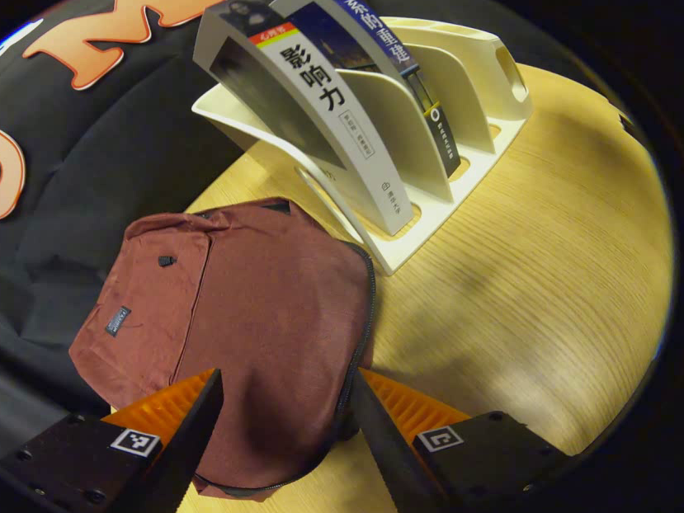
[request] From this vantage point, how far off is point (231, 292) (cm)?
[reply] Approximately 21.4 centimetres.
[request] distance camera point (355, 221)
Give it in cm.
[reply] Approximately 16.2 centimetres.
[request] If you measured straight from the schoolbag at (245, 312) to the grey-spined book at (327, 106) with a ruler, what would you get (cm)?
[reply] Approximately 18.4 centimetres.
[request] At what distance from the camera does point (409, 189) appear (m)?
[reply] Approximately 0.248 metres.
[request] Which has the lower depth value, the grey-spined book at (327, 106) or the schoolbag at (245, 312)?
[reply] The grey-spined book.
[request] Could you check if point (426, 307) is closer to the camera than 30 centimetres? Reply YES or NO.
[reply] YES.
